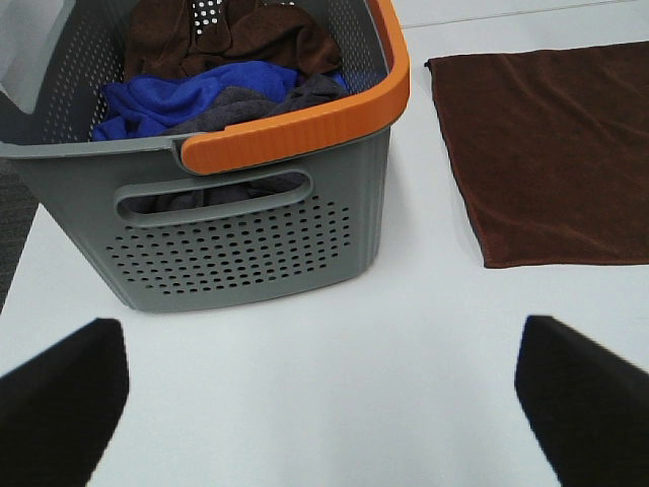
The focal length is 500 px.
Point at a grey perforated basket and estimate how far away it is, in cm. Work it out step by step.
Location: (307, 237)
Endpoints: (32, 103), (364, 269)
Apparent size = sqrt((364 - 32)**2 + (269 - 103)**2) = 371 px
Real size ~ 28.2 cm
Distance from the camera = focal length * real size / apparent size = 500 * 28.2 / 371 = 38.0 cm
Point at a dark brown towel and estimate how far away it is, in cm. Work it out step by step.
Location: (254, 30)
Endpoints: (128, 40), (326, 34)
Apparent size = sqrt((326 - 128)**2 + (40 - 34)**2) = 198 px
Real size ~ 20.9 cm
Distance from the camera = focal length * real size / apparent size = 500 * 20.9 / 198 = 52.8 cm
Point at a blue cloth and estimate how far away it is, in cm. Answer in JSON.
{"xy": [147, 106], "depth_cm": 46.6}
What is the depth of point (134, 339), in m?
0.413
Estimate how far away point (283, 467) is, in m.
0.341
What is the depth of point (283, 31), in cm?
53.2
